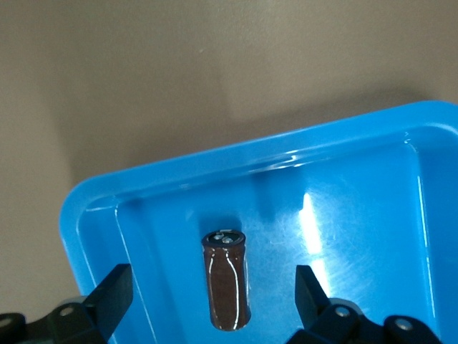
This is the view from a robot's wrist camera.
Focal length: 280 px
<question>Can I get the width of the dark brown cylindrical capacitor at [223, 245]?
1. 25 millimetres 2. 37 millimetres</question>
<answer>1. 25 millimetres</answer>
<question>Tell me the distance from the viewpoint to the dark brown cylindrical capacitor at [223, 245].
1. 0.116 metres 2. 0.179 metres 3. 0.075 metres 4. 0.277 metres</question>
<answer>2. 0.179 metres</answer>
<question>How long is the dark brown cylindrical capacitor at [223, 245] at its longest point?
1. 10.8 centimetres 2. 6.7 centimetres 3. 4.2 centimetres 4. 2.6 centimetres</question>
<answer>2. 6.7 centimetres</answer>
